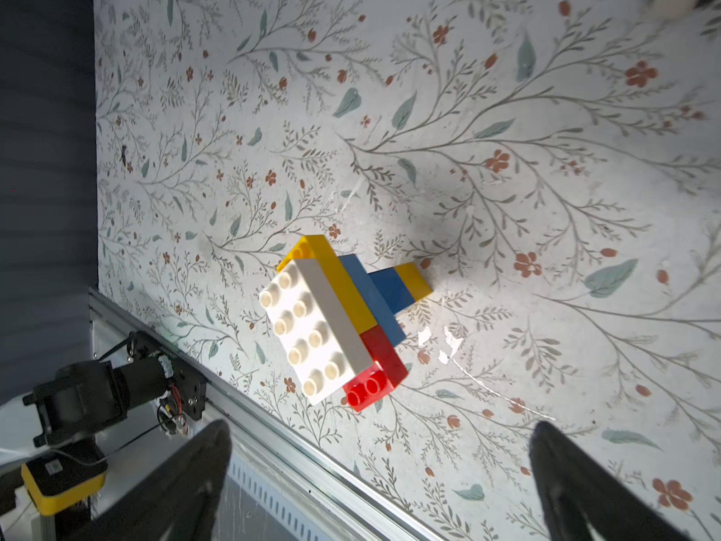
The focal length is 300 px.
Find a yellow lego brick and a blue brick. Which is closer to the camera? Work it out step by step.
Yellow lego brick: pixel (418, 287), depth: about 25.2 cm
Blue brick: pixel (364, 283), depth: about 18.7 cm
Compare the depths: 18.7 < 25.2
Answer: blue brick
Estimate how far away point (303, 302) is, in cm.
15.0
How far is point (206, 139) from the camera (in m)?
0.396
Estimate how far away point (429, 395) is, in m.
0.277
